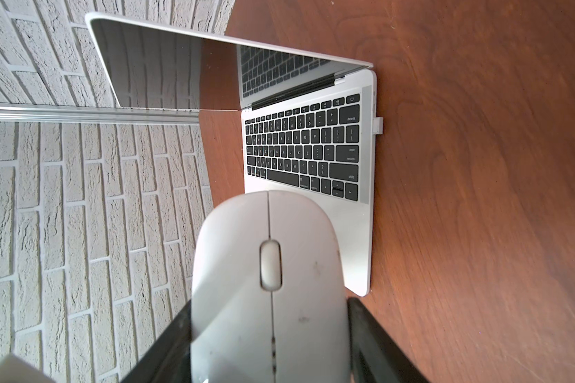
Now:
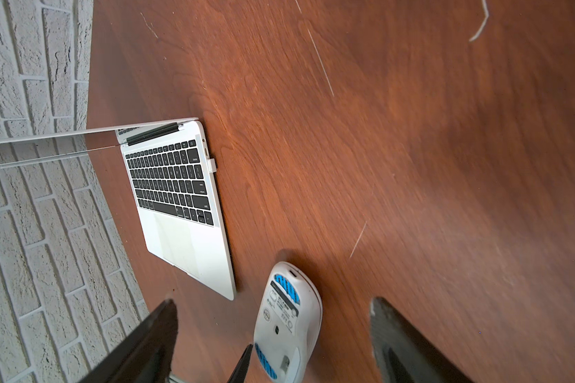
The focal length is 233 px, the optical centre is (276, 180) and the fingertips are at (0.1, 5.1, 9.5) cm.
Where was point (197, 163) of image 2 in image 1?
[352, 123]
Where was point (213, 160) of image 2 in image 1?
[381, 120]
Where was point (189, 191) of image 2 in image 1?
[327, 158]
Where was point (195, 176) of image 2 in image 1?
[345, 139]
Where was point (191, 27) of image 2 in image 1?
out of view
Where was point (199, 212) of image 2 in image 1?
[336, 183]
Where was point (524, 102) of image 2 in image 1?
out of view
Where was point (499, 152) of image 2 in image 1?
out of view
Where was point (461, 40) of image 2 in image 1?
out of view
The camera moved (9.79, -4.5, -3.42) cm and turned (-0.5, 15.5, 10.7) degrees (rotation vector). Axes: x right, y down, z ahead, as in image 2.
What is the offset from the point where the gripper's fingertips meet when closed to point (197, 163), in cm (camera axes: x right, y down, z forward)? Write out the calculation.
Match in image 1: (352, 123)
Lens distortion: small
With the camera's turn undone = (352, 123) rotated by (0.5, -15.5, -10.7) degrees = (275, 116)
Shift in x = 275 - 197 = 78 px
Pixels from centre = 275 - 276 = -1 px
Depth = (focal length · move right - pixels from centre · move ahead) / shift = (233 · 9.79 - (-1) · (-3.42)) / 78 = (2281.07 - 3.42) / 78 = 2277.65 / 78 = 29.2 cm
Right of the camera = (x - centre x) · depth / focal length = (197 - 276) · 29.2 / 233 = -9.9 cm
Down from the camera = (y - centre y) · depth / focal length = (163 - 180) · 29.2 / 233 = -2.1 cm
Offset = (right, down, depth) - fingertips = (-9.9, -2.1, 29.2) - (0.1, 5.1, 9.5) = (-10.0, -7.2, 19.7) cm
Would the fingertips close on that exact spot? no
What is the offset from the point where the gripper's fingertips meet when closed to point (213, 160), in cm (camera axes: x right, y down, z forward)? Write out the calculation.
Match in image 1: (381, 120)
Lens distortion: small
With the camera's turn undone = (381, 120) rotated by (0.5, -15.5, -10.7) degrees = (301, 111)
Shift in x = 301 - 213 = 88 px
Pixels from centre = 301 - 276 = 25 px
Depth = (focal length · move right - pixels from centre · move ahead) / shift = (233 · 9.79 - 25 · (-3.42)) / 88 = (2281.07 - (-85.5)) / 88 = 2366.57 / 88 = 26.9 cm
Right of the camera ≈ -7.2 cm
Down from the camera ≈ -2.1 cm
Offset = (right, down, depth) - fingertips = (-7.2, -2.1, 26.9) - (0.1, 5.1, 9.5) = (-7.3, -7.2, 17.4) cm
Would the fingertips close on that exact spot? no
